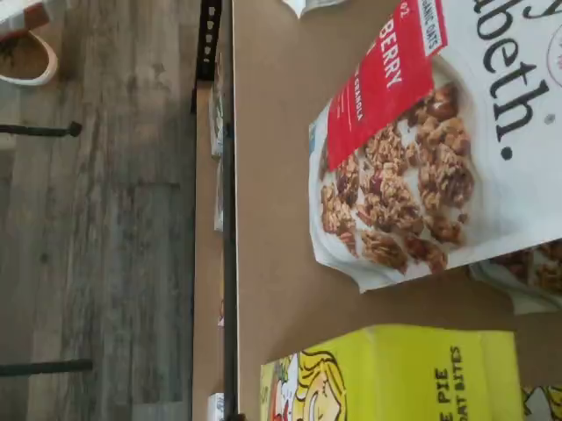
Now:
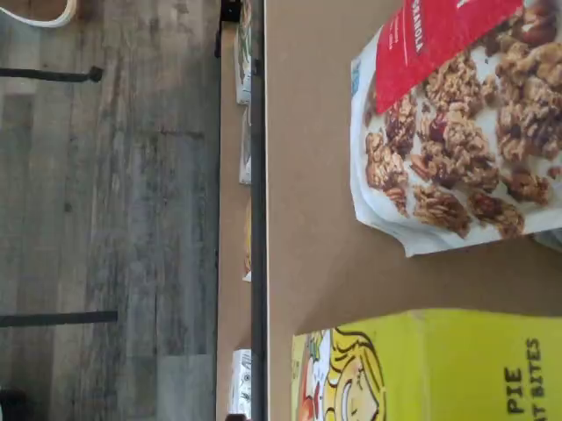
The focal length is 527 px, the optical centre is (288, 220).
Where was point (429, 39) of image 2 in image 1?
[367, 111]
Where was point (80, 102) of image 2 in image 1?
[59, 155]
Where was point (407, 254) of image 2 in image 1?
[361, 290]
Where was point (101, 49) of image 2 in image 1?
[80, 106]
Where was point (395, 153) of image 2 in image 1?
[344, 203]
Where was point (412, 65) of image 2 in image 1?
[354, 131]
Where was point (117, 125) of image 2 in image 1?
[94, 178]
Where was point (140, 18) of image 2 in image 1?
[118, 77]
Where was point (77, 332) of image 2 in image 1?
[52, 382]
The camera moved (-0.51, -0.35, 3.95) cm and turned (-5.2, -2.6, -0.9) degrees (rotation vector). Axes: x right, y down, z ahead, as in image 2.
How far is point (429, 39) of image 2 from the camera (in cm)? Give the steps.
Match in image 1: (367, 111)
Lens distortion: small
Without the rotation = (367, 111) rotated by (5.2, 2.6, 0.9) degrees = (396, 60)
Disparity in x = 396 − 429 = -33 px
Pixels from centre = 396 − 288 = 108 px
Depth = (focal length × move right − pixels from centre × move ahead) / disparity = (527 × (-0.51) − 108 × 3.95) / (-33) = (-268.77 − 426.6) / (-33) = -695.37 / (-33) = 21.1 cm
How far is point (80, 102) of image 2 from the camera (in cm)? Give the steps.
Match in image 1: (59, 155)
Lens distortion: small
Without the rotation = (59, 155) rotated by (5.2, 2.6, 0.9) degrees = (85, 104)
Disparity in x = 85 − 80 = 5 px, too small to triangulate
Estimated depth ≈ 103.2 cm
